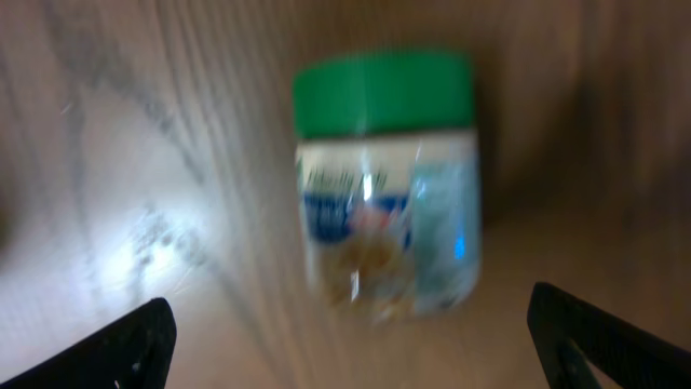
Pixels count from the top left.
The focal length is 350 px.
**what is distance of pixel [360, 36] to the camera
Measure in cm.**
16.4 cm

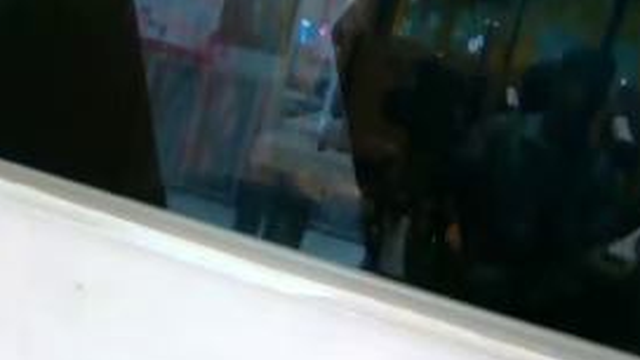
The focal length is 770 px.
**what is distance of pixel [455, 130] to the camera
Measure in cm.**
73.5 cm

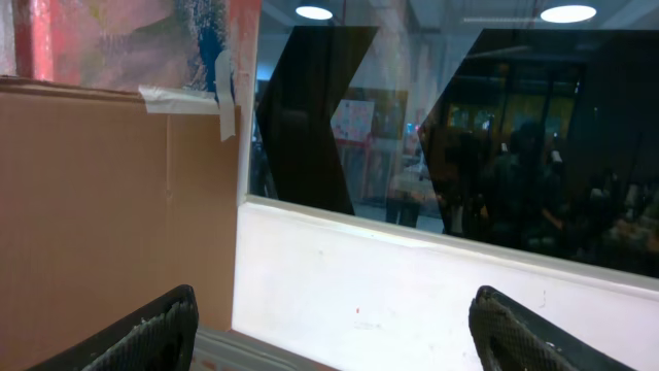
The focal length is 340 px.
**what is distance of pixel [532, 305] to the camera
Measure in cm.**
63.4 cm

